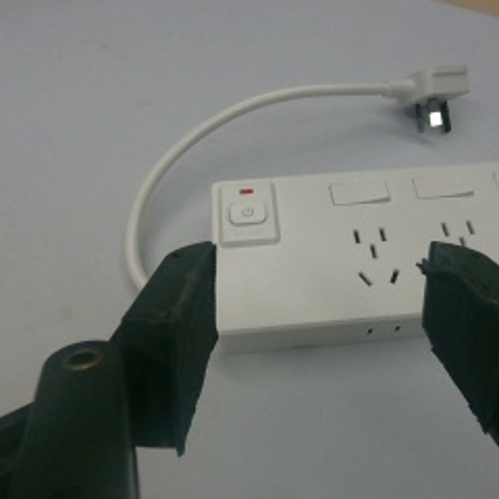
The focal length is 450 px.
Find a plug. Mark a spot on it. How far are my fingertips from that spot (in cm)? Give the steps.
Where the fingertips would meet: pixel (315, 275), depth ≈ 11.2 cm
Plug: pixel (423, 92), depth ≈ 27.3 cm
Forward = object depth - fingertip depth = 27.3 - 11.2 = 16.1 cm
Right of the fingertips ≈ 7.8 cm
Down from the fingertips ≈ -10.1 cm
Distance = √(forward² + right² + down²) = √(16.1² + 7.8² + (-10.1)²) = 20.5 cm
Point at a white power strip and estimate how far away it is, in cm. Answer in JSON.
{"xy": [325, 235], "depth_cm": 22.1}
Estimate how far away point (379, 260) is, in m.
0.213
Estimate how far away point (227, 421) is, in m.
0.197
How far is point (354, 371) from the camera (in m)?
0.210
